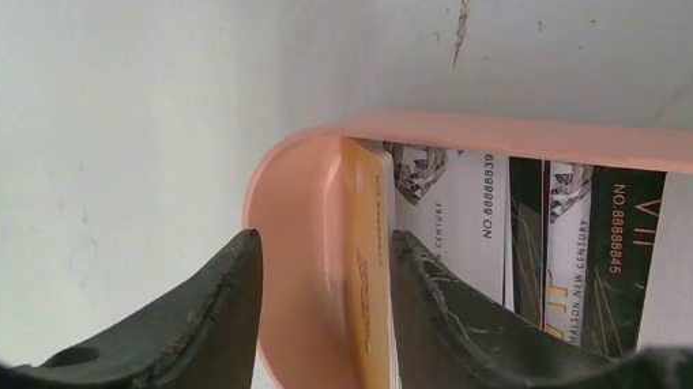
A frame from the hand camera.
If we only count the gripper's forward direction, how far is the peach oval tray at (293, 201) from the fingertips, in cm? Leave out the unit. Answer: 2.9
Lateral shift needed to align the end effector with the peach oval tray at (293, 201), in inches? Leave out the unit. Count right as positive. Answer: -0.4
